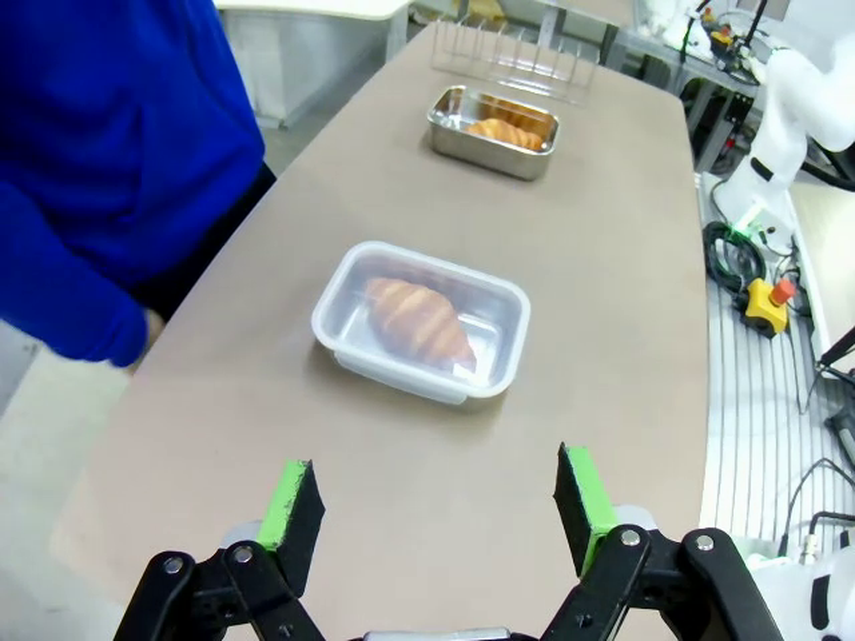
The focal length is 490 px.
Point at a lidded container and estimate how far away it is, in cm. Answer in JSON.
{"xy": [421, 321], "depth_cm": 47.2}
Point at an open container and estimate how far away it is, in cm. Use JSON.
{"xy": [492, 130], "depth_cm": 66.0}
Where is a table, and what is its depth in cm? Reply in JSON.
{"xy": [628, 347], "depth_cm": 52.4}
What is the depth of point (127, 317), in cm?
44.8
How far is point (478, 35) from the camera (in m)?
0.938
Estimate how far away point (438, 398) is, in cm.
45.9
